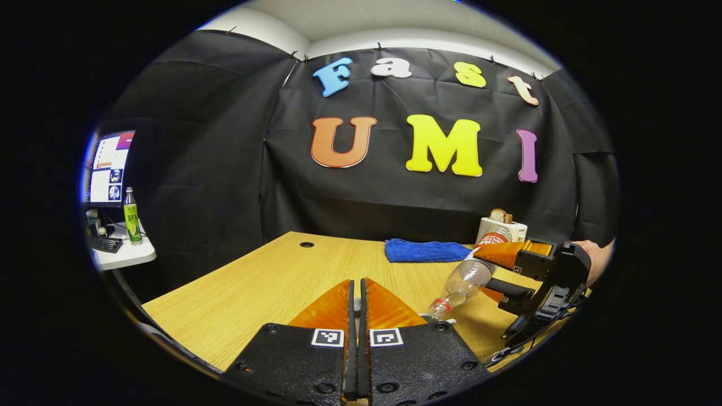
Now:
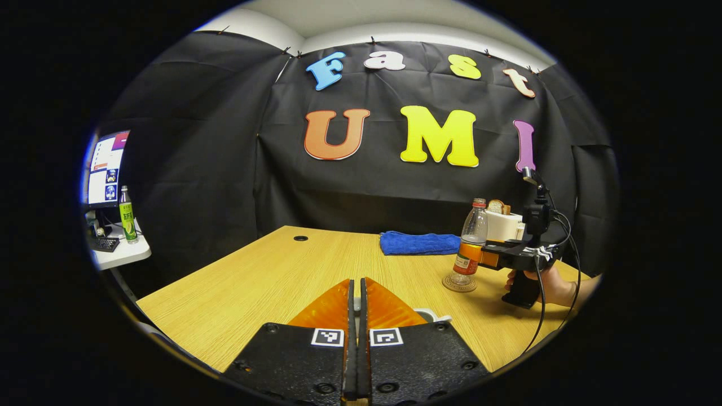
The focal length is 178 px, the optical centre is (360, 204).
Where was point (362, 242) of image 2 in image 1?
[368, 250]
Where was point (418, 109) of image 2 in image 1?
[424, 118]
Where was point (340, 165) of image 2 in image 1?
[347, 173]
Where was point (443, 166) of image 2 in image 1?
[447, 175]
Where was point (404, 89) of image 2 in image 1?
[410, 98]
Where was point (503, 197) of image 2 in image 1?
[505, 206]
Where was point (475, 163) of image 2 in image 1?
[478, 173]
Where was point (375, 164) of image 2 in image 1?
[381, 173]
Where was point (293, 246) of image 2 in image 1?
[299, 252]
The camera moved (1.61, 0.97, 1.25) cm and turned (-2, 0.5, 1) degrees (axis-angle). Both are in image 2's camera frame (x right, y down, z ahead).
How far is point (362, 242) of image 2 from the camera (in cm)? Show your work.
In image 1: (368, 250)
Lens distortion: too large to triangulate
Depth ≈ 60.9 cm
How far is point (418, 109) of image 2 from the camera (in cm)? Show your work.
In image 1: (424, 118)
Lens distortion: too large to triangulate
Depth ≈ 66.0 cm
